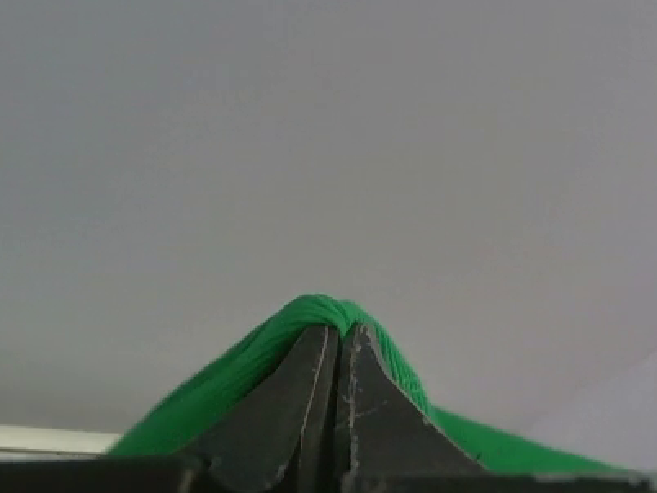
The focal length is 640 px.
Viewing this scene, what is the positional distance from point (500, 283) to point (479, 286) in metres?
0.02

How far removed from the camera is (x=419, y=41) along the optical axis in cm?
35.2

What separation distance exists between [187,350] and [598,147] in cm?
37.1

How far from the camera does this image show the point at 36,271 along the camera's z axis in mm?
437

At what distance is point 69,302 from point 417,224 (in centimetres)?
26.0

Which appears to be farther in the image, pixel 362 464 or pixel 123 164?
pixel 123 164

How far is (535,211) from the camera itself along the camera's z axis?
506 mm

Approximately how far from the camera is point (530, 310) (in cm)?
64.2

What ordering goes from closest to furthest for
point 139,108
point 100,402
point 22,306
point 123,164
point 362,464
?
point 362,464 < point 139,108 < point 123,164 < point 22,306 < point 100,402

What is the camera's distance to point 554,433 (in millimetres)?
914

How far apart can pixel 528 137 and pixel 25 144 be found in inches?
12.38

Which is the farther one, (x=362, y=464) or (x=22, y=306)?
(x=22, y=306)

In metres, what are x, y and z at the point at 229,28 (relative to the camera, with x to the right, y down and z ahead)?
(-0.050, -0.111, 0.323)

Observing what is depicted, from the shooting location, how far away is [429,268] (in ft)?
1.77

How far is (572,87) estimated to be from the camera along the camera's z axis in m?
0.40

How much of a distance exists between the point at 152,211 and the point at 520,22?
253 millimetres

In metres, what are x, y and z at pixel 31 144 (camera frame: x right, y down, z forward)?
(-0.161, -0.056, 0.355)

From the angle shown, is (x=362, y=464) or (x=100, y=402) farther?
(x=100, y=402)

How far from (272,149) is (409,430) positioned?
12.81 inches

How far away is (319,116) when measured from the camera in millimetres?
381

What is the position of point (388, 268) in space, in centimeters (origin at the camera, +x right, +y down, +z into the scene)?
(5.0, 1.8, 52.4)

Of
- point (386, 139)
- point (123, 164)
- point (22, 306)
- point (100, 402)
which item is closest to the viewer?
point (123, 164)

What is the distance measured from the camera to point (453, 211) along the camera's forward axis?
0.48 meters
